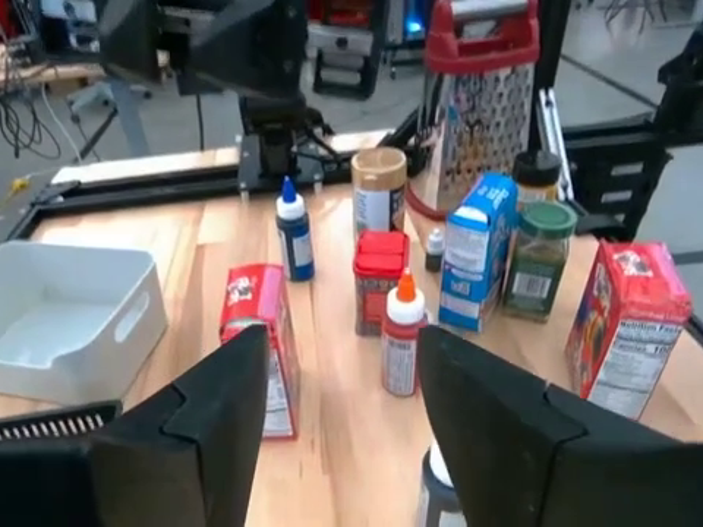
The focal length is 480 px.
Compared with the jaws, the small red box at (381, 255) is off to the right.
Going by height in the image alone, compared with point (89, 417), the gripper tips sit higher.
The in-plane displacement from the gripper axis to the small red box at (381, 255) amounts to 5.9 cm to the right and 7.8 cm down.
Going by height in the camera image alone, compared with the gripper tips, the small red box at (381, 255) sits higher.
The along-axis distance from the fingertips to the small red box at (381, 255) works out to 30.4 cm.
